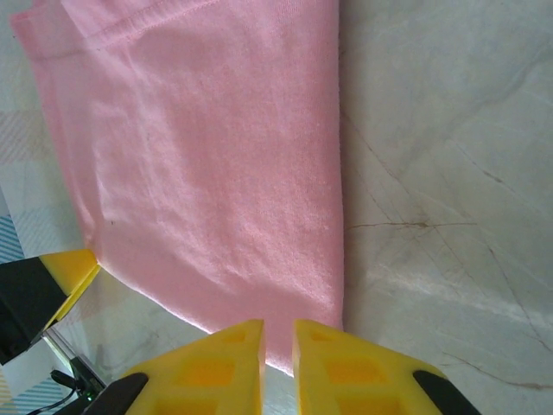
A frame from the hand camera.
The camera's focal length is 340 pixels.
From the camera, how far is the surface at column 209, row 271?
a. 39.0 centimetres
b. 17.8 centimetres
b
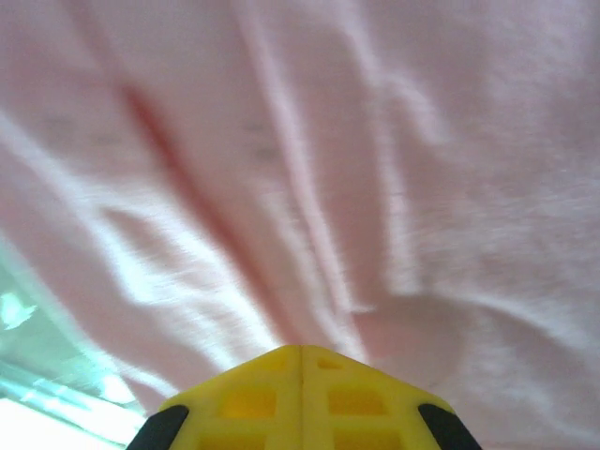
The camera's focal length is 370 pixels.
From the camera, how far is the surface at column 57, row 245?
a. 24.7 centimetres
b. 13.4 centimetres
b
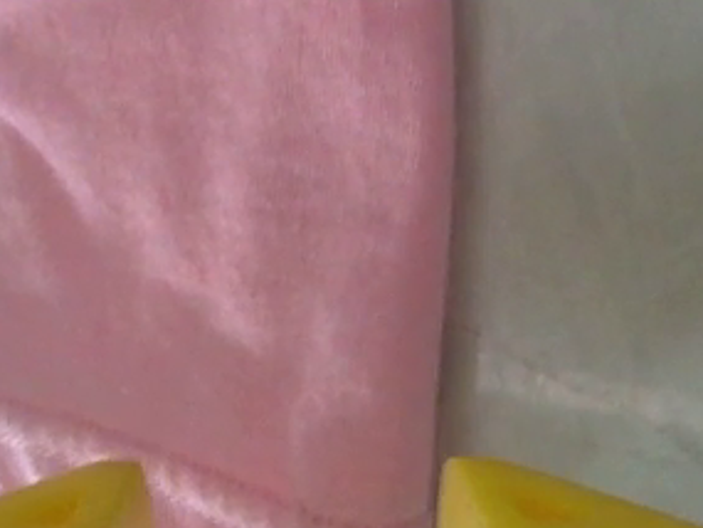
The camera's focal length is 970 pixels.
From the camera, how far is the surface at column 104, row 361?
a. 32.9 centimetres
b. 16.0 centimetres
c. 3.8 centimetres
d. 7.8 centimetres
b
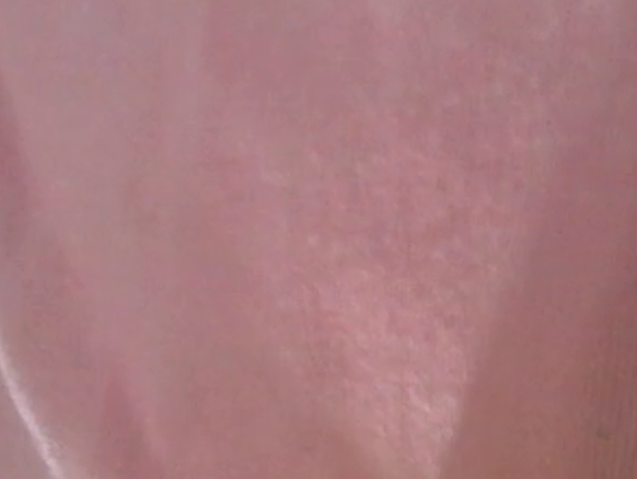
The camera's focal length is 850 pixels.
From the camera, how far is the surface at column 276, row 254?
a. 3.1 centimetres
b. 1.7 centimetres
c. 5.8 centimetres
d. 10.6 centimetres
d
